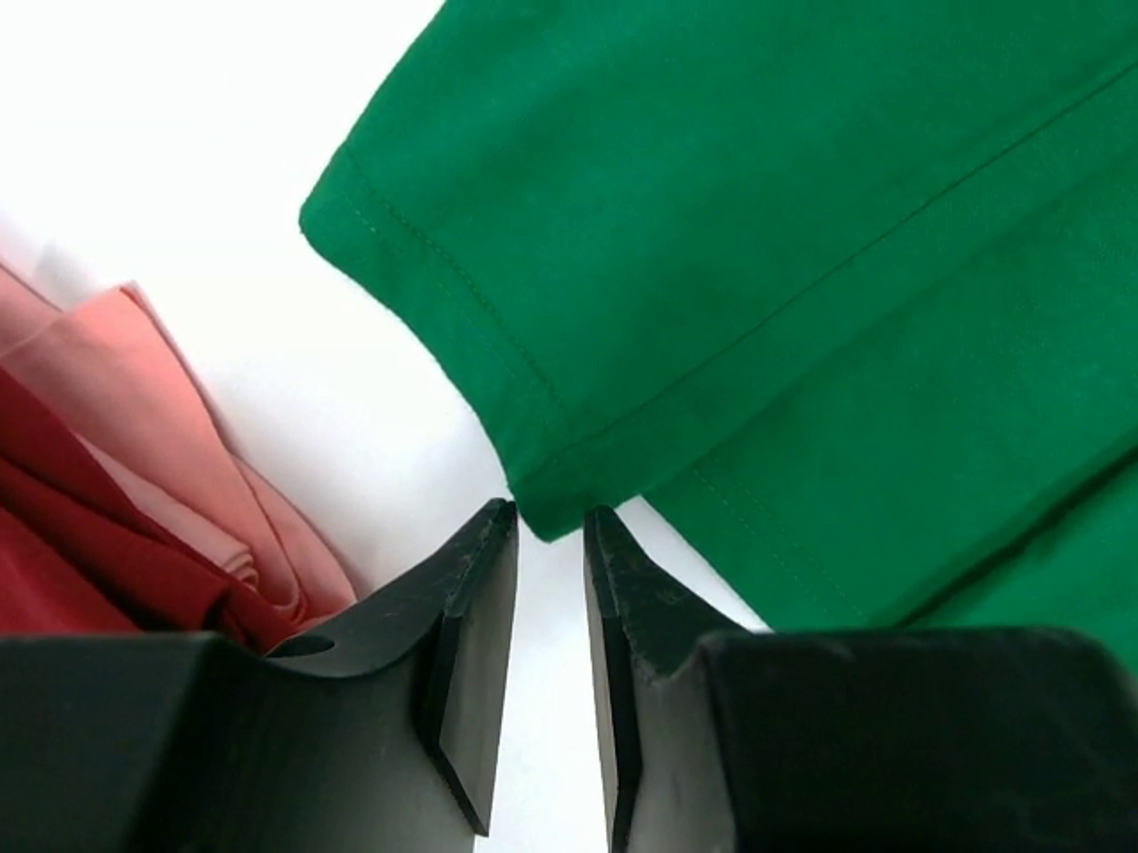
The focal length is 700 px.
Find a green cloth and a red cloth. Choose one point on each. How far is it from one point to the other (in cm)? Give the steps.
Green cloth: pixel (779, 271), depth ≈ 13.9 cm
Red cloth: pixel (61, 493), depth ≈ 17.8 cm
Offset across the image ≈ 18.0 cm
Depth offset = 17.8 - 13.9 = 3.9 cm
Straight-line distance = sqrt(offset across the image^2 + depth offset^2) = sqrt(18.0^2 + 3.9^2) = 18.4 cm
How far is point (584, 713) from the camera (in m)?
0.210
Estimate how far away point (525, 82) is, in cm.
13.8
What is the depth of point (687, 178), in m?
0.138
